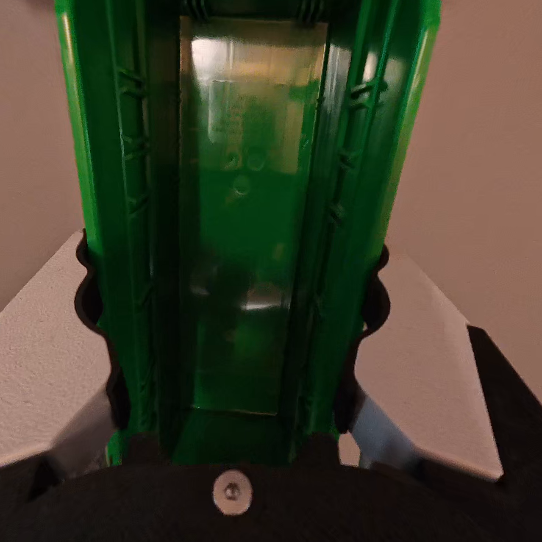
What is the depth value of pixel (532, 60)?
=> 272 mm.
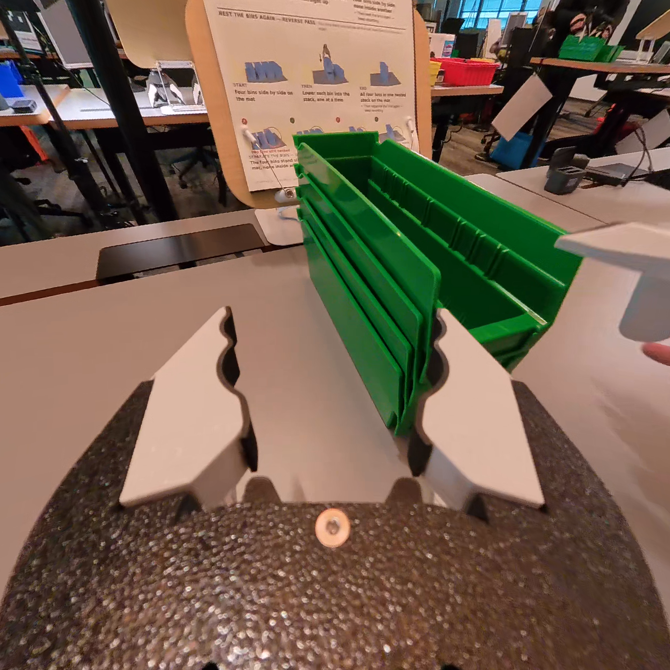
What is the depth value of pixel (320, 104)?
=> 388 mm.
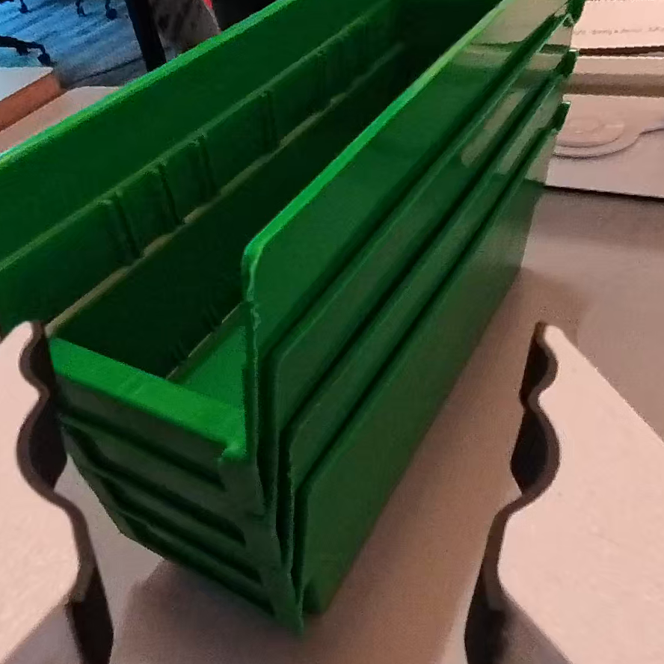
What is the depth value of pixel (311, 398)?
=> 162 mm.
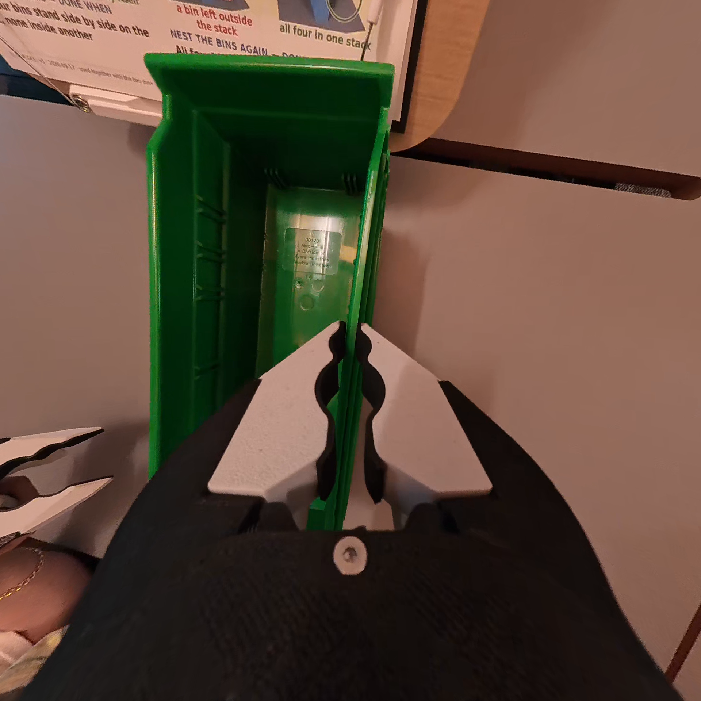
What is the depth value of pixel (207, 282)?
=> 174 mm.
